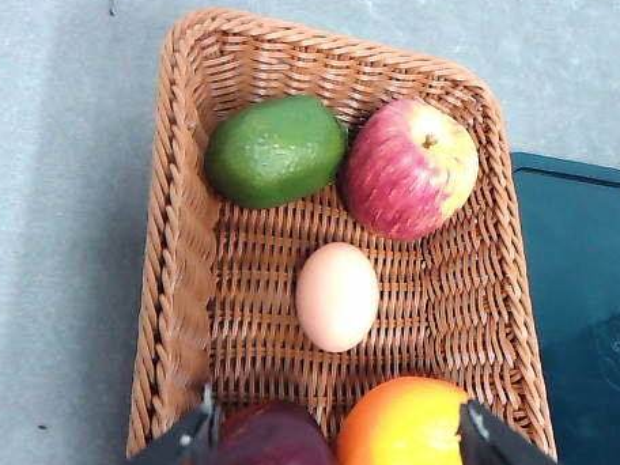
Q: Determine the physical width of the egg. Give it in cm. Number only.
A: 4.2
